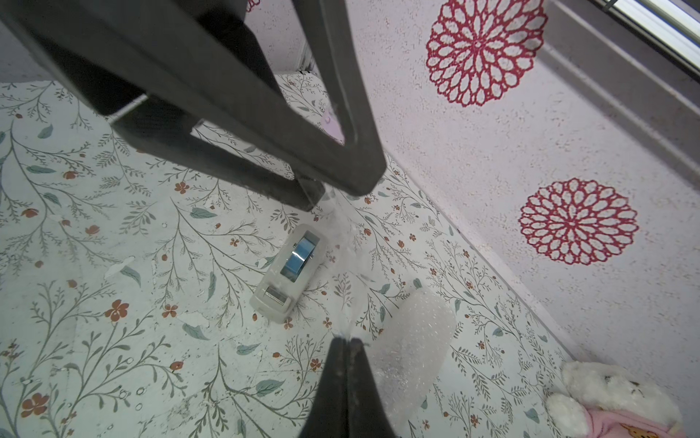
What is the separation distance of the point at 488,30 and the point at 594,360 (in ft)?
2.29

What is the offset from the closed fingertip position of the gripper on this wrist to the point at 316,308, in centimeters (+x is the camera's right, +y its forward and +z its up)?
(-4.4, 25.0, -7.3)

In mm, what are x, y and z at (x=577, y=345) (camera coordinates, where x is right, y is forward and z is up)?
(527, 558, -279)

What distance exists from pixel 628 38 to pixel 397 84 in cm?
38.7

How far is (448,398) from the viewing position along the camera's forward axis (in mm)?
357

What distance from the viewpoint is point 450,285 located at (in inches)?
19.02

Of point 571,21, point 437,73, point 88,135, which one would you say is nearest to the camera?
point 88,135

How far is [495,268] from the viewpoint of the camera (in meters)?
0.59

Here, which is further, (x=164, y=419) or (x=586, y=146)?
(x=586, y=146)

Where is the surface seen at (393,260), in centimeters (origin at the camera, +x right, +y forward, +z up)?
(8.6, 45.5, -7.9)

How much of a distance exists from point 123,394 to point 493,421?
470 mm

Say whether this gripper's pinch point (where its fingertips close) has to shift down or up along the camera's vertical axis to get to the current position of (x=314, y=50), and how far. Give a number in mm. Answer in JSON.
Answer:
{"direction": "up", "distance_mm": 96}

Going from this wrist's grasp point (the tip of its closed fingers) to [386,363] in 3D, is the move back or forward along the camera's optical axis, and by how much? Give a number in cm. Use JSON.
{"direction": "forward", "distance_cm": 19.8}

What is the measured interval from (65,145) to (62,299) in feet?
0.66

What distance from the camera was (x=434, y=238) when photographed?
0.54 meters

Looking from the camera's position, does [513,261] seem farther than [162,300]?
Yes

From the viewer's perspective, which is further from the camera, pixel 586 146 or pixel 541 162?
pixel 541 162

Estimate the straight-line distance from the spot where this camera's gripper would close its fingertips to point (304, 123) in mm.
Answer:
80

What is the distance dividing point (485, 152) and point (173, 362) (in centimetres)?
62.6

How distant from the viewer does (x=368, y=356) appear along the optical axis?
30.5cm

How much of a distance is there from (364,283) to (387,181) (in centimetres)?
25.9

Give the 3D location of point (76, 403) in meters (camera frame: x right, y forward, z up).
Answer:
(-0.236, 0.213, -0.153)

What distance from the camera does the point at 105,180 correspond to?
318 millimetres

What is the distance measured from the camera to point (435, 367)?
1.066 feet

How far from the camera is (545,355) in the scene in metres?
0.49

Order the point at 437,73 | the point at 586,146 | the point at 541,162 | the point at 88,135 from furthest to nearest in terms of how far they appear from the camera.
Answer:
the point at 437,73 → the point at 541,162 → the point at 586,146 → the point at 88,135

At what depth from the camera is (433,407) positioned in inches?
13.42
